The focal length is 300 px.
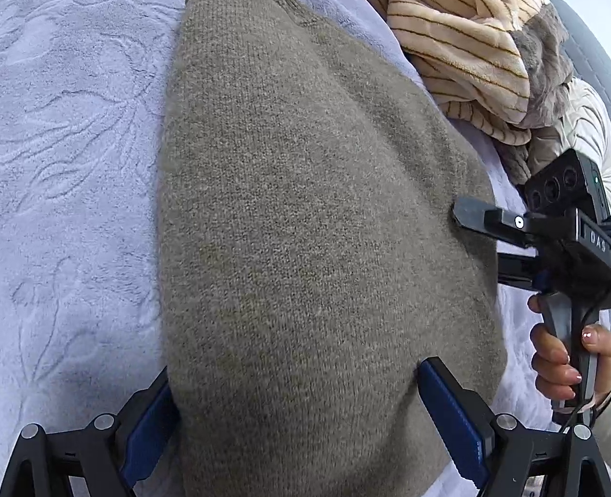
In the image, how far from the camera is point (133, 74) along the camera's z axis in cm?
10.0

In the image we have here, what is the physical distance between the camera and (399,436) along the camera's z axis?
10.3cm

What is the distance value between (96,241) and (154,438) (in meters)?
0.069

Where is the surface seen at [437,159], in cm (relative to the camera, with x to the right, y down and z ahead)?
(7.3, -5.1, 14.9)

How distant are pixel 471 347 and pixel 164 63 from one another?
225 mm

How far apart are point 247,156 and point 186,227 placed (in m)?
0.029

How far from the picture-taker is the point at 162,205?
89mm

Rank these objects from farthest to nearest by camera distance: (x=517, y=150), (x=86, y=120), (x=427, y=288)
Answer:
(x=517, y=150)
(x=427, y=288)
(x=86, y=120)

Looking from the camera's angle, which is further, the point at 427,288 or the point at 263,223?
the point at 427,288

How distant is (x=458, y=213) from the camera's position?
14.7 centimetres

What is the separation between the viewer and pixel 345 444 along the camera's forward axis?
0.286 ft

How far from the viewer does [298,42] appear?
112 millimetres

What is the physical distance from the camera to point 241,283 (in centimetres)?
8.3

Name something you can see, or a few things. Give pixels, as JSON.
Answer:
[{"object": "pale lilac plush blanket", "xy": [24, 150]}]

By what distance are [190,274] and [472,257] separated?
156 millimetres

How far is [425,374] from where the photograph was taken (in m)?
0.103

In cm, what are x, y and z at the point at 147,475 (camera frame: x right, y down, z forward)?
(-4.6, 6.3, 5.7)

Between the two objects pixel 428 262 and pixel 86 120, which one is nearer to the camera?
pixel 86 120
